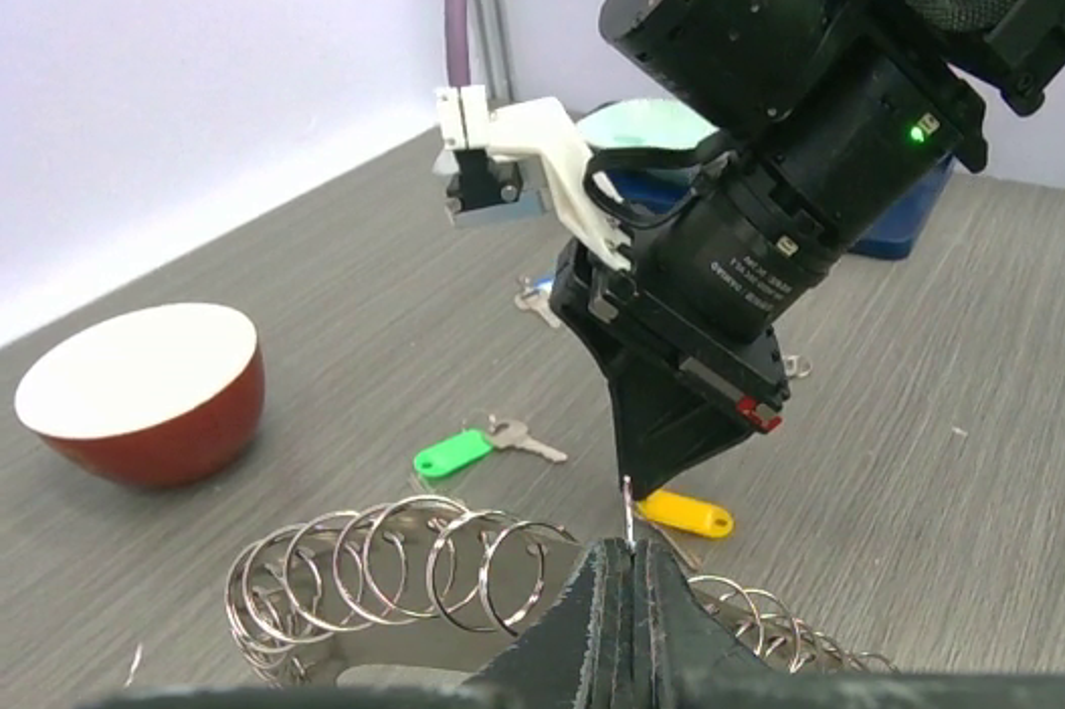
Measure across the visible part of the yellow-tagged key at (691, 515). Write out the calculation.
Actual span ≈ 4.7 cm
Edges: (638, 501), (732, 527)
Span in the image = √((732 − 638)² + (527 − 501)²) = 98 px
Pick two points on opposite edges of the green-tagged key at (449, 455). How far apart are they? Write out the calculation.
Actual span ≈ 4.2 cm
Edges: (418, 471), (487, 437)
Span in the image = √((487 − 418)² + (471 − 437)²) = 77 px
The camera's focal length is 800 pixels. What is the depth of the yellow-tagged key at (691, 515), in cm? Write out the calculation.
Distance from the camera = focal length × actual span / span in the image = 800 × 4.7 / 98 = 38.4 cm
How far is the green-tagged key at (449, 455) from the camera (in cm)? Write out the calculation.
Distance from the camera = focal length × actual span / span in the image = 800 × 4.2 / 77 = 43.6 cm
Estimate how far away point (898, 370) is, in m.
0.477
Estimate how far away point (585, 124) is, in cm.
73.1
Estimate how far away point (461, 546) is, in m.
0.150
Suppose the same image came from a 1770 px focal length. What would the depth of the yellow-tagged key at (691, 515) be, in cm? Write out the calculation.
Distance from the camera = focal length × actual span / span in the image = 1770 × 4.7 / 98 = 84.9 cm
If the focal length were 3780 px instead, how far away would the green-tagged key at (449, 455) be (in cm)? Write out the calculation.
Distance from the camera = focal length × actual span / span in the image = 3780 × 4.2 / 77 = 206.2 cm
